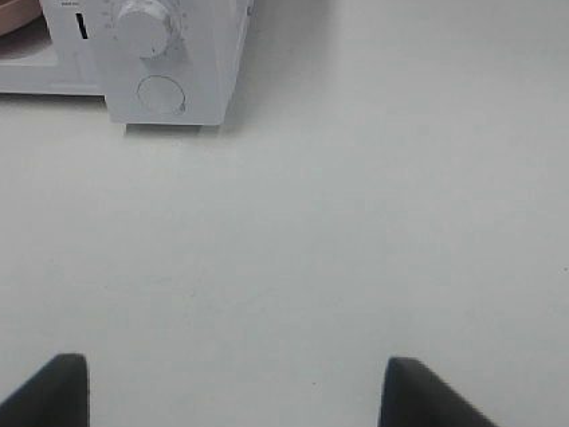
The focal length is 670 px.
Q1. please estimate depth for the spot at (490, 406)
A1. approx. 370 mm

Q2. Would you say the spot at (23, 336) is behind the spot at (240, 117), depth-wise, from the camera's view?
A2. no

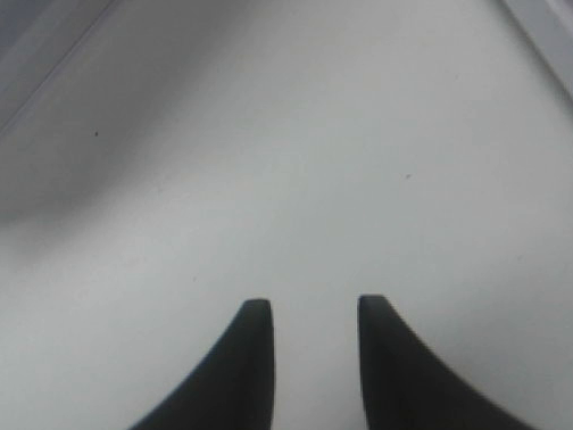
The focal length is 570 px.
Q3. please estimate depth for the spot at (98, 331)
A3. approx. 282 mm

Q4. Would you say the spot at (355, 51) is behind the spot at (571, 0), depth-wise, from the camera's view?
A4. yes

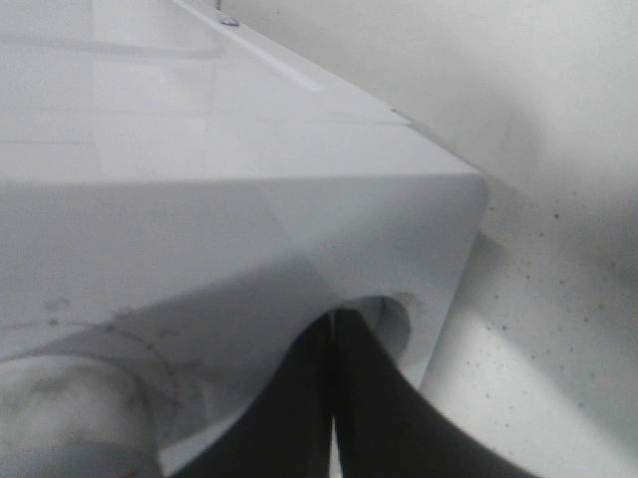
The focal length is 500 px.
Q5. please estimate depth for the spot at (445, 200)
A5. approx. 111 mm

Q6. Would you say the spot at (370, 397) is behind the spot at (196, 405), depth-wise, from the camera's view?
A6. no

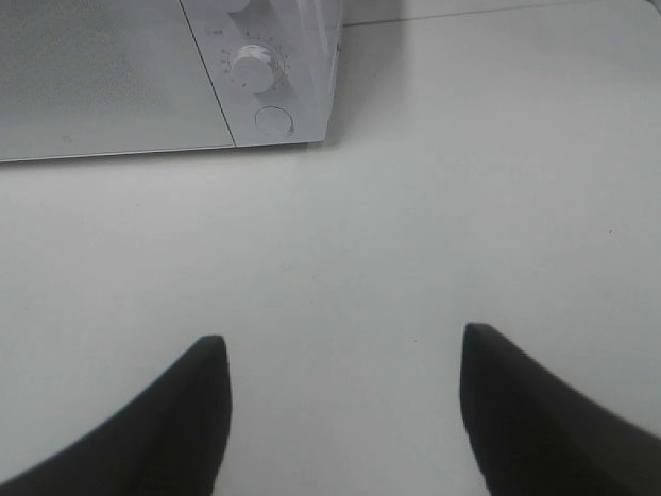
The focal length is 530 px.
Q7. please estimate depth for the spot at (360, 153)
A7. approx. 519 mm

Q8. Would you say the spot at (563, 256) is behind the spot at (429, 447), depth-wise, from the camera's view?
A8. yes

